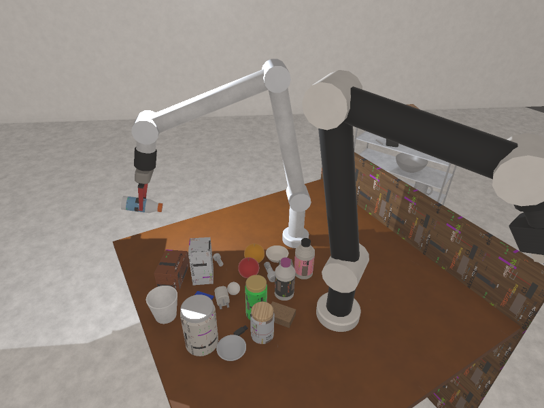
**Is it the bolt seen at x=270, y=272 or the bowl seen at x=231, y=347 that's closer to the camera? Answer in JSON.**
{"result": "bowl"}

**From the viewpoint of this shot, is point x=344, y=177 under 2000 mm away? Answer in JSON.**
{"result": true}

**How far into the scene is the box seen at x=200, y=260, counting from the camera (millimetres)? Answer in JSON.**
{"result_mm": 1145}

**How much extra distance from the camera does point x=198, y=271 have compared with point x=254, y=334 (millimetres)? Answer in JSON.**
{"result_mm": 161}

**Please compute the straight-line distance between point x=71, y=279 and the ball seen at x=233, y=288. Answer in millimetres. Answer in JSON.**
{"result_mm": 1344}

